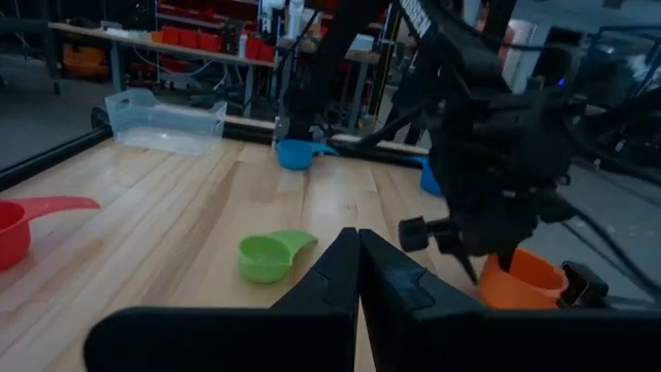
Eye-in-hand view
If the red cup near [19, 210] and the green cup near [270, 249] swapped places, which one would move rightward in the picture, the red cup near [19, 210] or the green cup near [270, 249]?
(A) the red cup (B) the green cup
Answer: A
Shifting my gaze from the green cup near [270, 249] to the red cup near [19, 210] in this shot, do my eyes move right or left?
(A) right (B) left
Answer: B
